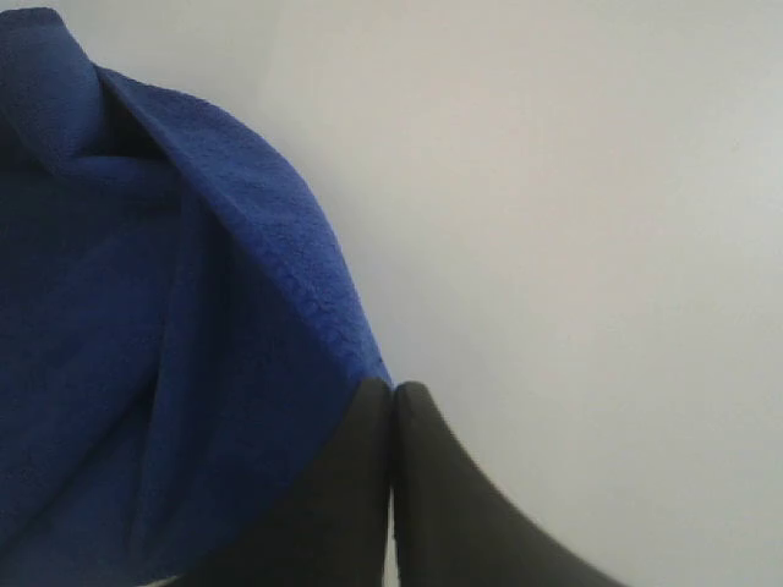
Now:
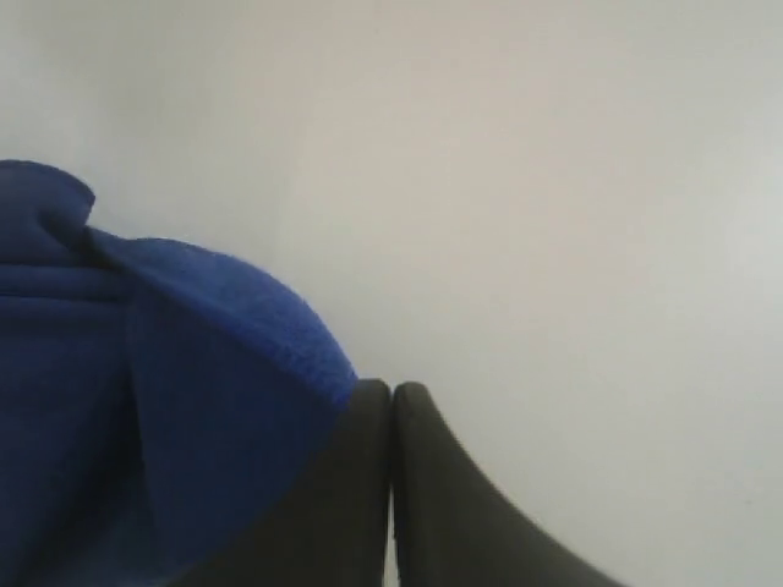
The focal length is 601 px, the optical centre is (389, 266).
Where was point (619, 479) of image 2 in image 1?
[684, 414]
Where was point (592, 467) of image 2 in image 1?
[649, 398]
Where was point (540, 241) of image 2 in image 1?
[593, 112]
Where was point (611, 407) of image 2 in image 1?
[676, 324]
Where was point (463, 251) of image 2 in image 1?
[491, 123]
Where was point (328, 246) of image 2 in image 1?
[317, 114]
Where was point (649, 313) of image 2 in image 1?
[732, 207]
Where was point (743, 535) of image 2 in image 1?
out of view
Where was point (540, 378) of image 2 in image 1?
[586, 286]
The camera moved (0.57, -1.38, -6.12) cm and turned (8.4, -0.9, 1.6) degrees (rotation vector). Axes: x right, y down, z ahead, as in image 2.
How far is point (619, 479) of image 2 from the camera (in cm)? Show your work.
In image 1: (684, 414)
Lens distortion: small
Without the rotation = (684, 414) rotated by (-8.4, 0.9, -1.6) degrees = (716, 504)
Parallax in x = 716 - 619 = 97 px
Pixels from centre = 716 - 389 = 327 px
Depth = (focal length * move right - pixels from centre * move ahead) / parallax = (601 * 0.57 - 327 * (-6.12)) / 97 = (342.57 - (-2001.24)) / 97 = 2343.81 / 97 = 24.2 cm
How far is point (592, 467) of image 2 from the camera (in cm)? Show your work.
In image 1: (649, 398)
Lens distortion: small
Without the rotation = (649, 398) rotated by (-8.4, 0.9, -1.6) degrees = (677, 487)
Parallax in x = 677 - 592 = 85 px
Pixels from centre = 677 - 389 = 288 px
Depth = (focal length * move right - pixels from centre * move ahead) / parallax = (601 * 0.57 - 288 * (-6.12)) / 85 = (342.57 - (-1762.56)) / 85 = 2105.13 / 85 = 24.8 cm
